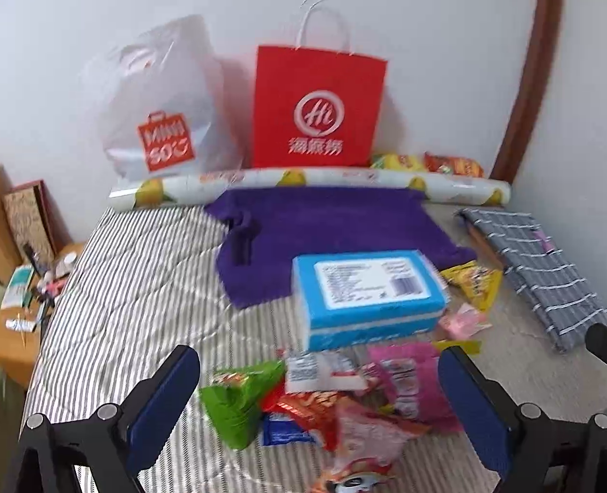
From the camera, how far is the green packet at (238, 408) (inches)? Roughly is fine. 8
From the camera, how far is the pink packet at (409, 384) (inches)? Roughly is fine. 9
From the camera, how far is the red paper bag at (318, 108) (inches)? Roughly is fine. 19
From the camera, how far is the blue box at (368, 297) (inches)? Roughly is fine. 11
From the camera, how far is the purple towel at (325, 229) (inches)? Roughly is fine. 18
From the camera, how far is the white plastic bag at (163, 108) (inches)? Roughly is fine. 16
